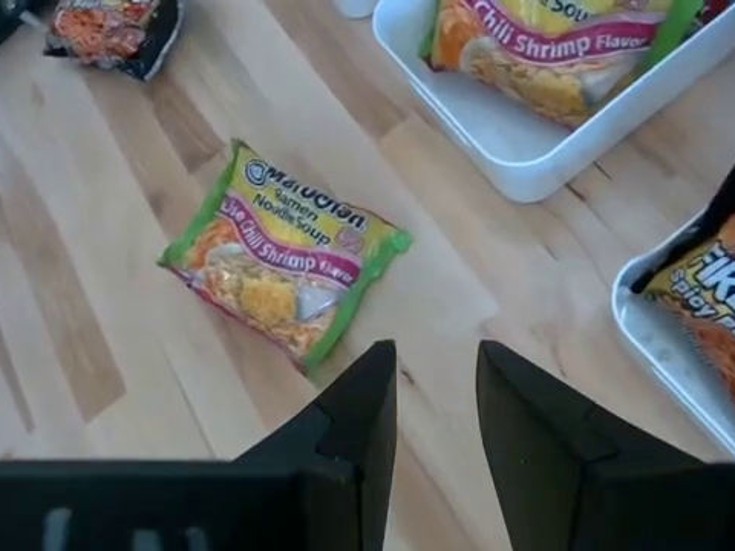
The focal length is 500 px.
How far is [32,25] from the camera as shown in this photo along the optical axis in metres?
0.521

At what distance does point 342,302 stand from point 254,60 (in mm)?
229

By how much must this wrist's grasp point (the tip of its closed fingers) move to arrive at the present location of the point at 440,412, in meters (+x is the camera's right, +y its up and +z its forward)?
(0.029, -0.066, 0.196)

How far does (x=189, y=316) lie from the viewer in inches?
15.03

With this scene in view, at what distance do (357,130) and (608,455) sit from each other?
33.3 cm

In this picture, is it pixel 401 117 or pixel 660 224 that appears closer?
pixel 660 224

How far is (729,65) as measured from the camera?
0.938 feet

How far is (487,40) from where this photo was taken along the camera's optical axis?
10.79 inches

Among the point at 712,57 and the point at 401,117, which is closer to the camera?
the point at 712,57

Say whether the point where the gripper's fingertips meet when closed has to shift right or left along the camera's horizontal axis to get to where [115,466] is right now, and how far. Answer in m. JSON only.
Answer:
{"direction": "left", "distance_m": 0.034}

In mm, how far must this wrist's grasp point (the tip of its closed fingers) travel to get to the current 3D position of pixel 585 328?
210

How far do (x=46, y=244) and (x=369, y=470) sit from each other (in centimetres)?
47.9

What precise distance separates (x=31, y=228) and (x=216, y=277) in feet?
0.804

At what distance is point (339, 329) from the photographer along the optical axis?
0.324 meters

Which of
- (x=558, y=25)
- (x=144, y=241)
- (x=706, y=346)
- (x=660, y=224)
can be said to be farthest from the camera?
(x=144, y=241)

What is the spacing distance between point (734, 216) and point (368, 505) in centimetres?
21.1

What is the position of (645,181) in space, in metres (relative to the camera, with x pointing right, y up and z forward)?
(0.167, 0.057, 0.290)

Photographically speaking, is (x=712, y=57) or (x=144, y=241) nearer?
(x=712, y=57)

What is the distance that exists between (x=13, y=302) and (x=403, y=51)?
397mm

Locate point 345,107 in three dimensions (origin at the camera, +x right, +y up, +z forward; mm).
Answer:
(-16, 125, 372)

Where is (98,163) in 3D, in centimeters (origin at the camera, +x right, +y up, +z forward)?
(-23.7, 9.9, 44.8)

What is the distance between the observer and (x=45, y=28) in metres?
0.507

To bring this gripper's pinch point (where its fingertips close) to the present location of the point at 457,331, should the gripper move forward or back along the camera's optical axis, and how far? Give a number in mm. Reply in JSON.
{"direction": "forward", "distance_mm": 202}

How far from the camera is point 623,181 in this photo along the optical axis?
0.964 feet

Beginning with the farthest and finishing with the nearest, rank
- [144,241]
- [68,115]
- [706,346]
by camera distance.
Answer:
[68,115]
[144,241]
[706,346]

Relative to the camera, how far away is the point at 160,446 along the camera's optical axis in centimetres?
36.8

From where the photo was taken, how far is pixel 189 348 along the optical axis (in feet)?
1.234
